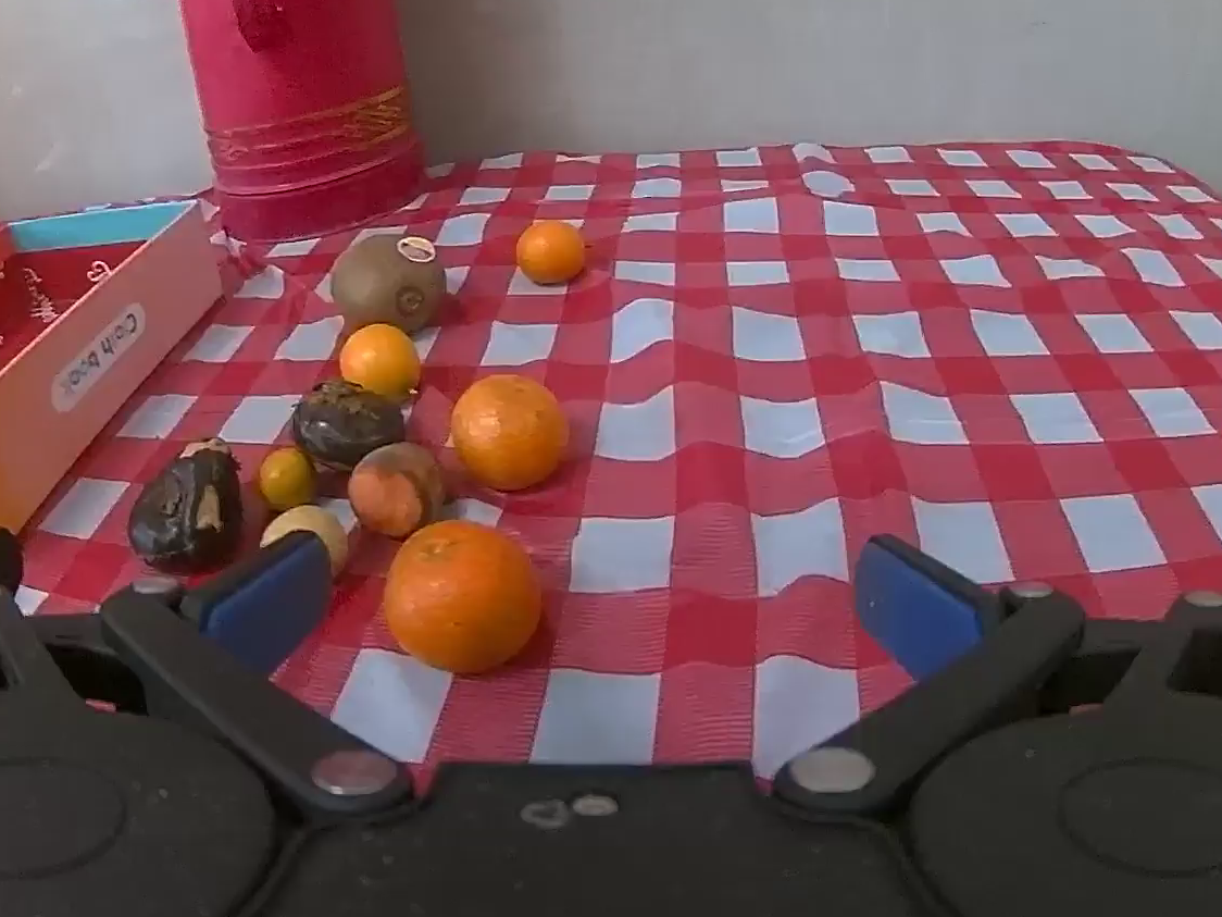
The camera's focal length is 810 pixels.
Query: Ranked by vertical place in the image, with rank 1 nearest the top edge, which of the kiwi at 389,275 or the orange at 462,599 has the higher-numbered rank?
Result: The orange.
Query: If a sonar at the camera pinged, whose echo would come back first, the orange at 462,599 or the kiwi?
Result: The orange.
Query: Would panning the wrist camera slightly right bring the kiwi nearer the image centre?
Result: No.
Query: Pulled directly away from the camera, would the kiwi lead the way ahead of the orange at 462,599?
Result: Yes.
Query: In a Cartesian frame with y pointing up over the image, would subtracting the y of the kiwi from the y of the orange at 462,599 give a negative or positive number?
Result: Negative.
